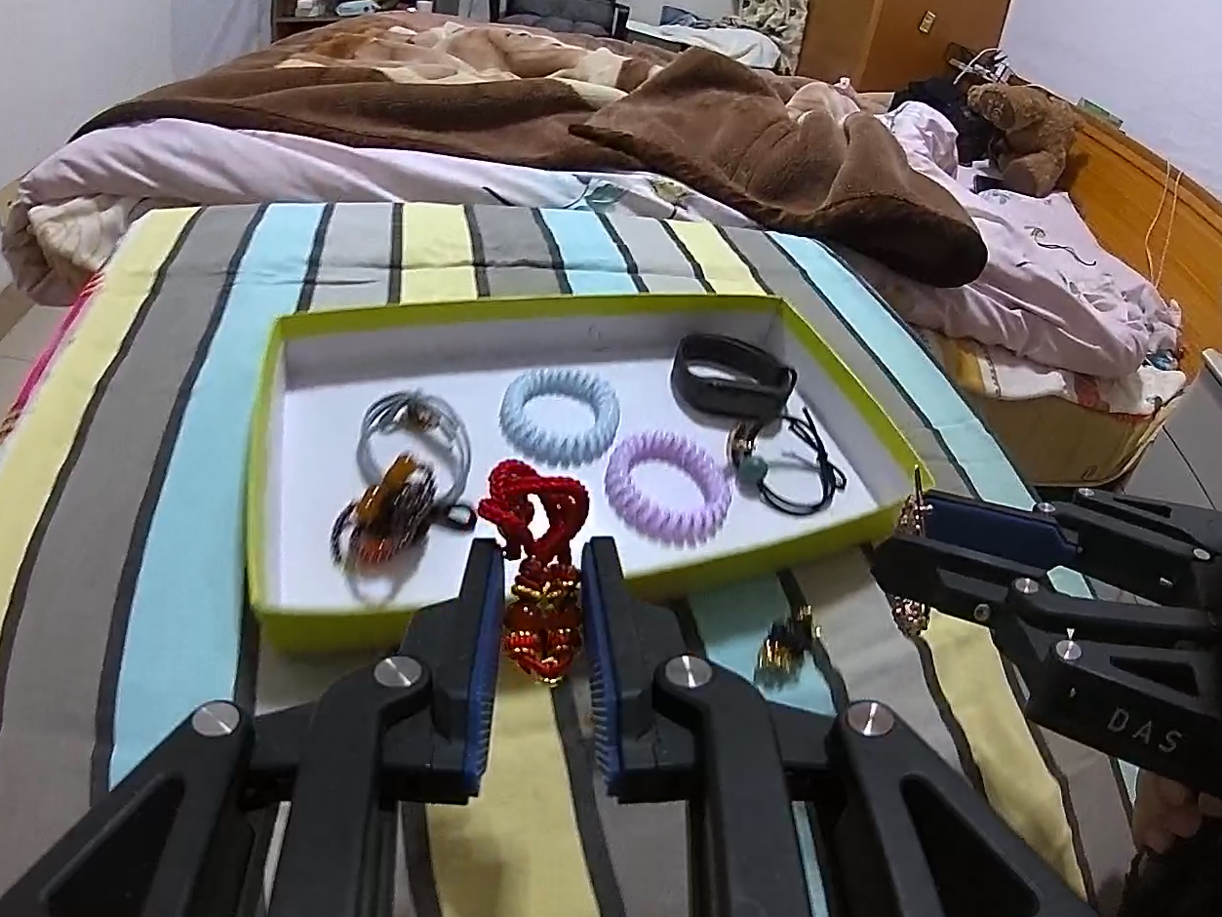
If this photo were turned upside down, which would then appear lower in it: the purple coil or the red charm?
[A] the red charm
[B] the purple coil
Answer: [B]
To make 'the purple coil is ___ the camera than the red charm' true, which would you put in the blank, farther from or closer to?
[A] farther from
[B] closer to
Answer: [A]
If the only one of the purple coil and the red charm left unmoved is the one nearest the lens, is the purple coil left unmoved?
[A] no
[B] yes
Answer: [A]
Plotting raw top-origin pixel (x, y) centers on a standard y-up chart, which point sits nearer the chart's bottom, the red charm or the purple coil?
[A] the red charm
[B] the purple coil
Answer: [B]
